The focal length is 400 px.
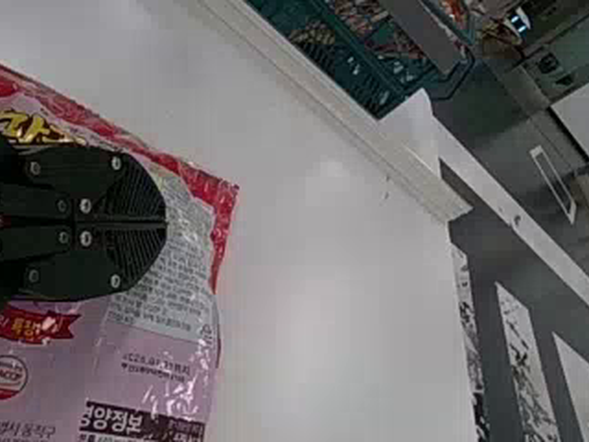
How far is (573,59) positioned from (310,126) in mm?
9644

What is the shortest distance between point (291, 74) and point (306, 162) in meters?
0.118

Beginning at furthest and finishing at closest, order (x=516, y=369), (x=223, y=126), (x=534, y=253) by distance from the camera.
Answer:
(x=534, y=253) → (x=516, y=369) → (x=223, y=126)

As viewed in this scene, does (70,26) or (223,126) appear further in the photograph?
(223,126)

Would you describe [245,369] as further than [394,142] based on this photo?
No

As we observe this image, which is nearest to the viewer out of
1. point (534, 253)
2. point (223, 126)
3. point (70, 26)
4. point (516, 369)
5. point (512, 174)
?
point (70, 26)

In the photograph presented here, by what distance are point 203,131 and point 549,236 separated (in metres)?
4.620

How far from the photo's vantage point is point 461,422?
40.1 centimetres

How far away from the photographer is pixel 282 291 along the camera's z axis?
12.75 inches

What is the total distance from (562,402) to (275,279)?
2883mm

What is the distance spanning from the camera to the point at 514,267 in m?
2.966

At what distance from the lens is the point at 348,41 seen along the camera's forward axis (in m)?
0.490

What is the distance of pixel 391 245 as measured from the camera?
0.470 metres

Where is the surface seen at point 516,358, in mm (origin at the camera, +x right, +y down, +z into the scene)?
(1277, 792, 2306)

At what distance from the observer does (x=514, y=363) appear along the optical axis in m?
2.261

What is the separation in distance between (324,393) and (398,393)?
9.1 cm

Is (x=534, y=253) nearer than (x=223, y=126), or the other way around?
(x=223, y=126)

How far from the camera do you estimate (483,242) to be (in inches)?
109.90

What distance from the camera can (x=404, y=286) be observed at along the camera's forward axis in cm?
44.7

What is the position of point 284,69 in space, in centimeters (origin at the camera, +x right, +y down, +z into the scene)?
(-1.2, -17.8, 46.6)

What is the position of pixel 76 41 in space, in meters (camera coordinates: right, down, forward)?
(-0.169, -0.139, 0.305)

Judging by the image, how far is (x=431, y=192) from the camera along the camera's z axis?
0.572 meters

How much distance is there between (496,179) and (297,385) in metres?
3.976
